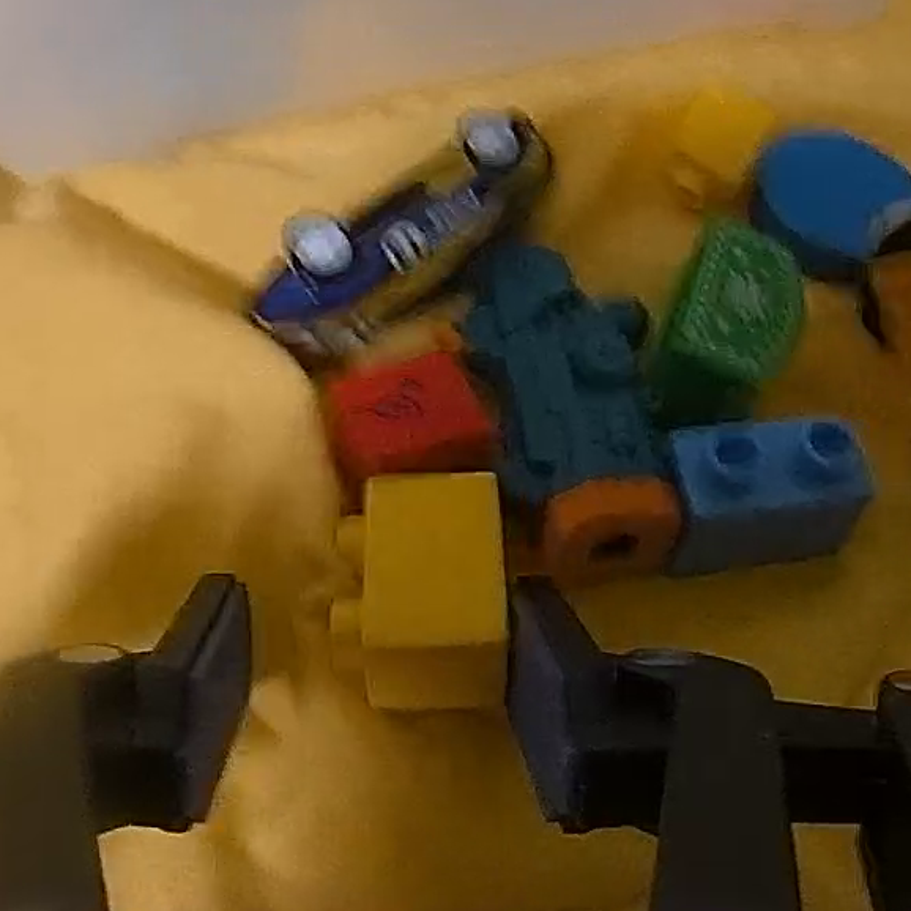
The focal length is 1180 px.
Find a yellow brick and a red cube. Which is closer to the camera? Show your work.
Yellow brick: pixel (431, 599), depth ≈ 15.0 cm
Red cube: pixel (409, 407), depth ≈ 18.0 cm
Compare the depths: 15.0 < 18.0
Closer to the camera: yellow brick
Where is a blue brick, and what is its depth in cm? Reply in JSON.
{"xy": [771, 492], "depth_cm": 17.2}
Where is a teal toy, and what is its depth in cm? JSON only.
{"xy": [558, 377], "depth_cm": 18.8}
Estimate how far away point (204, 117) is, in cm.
24.3
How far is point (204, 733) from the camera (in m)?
0.11
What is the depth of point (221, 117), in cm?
24.5
